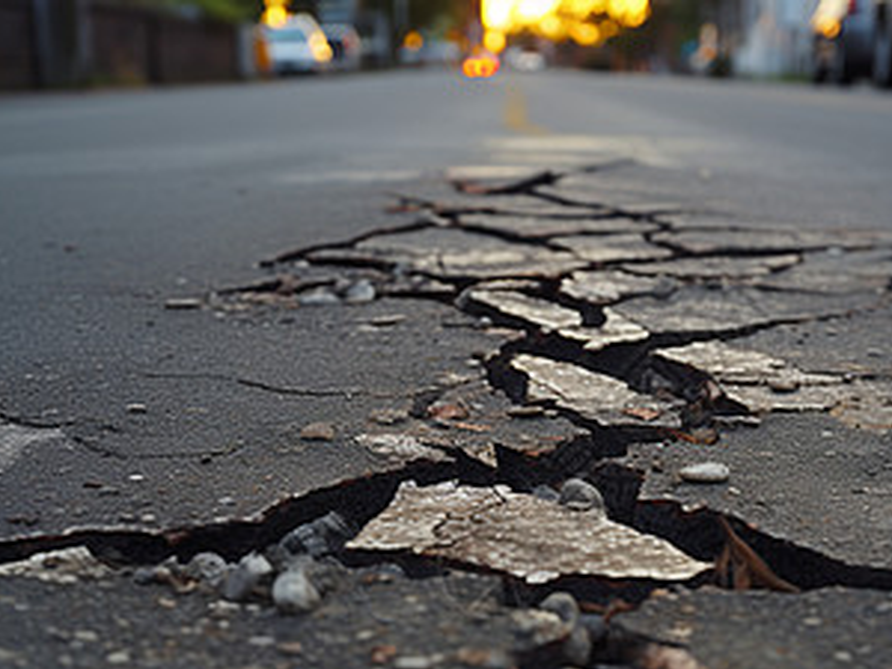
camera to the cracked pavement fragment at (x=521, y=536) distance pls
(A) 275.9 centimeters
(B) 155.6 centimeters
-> (B) 155.6 centimeters
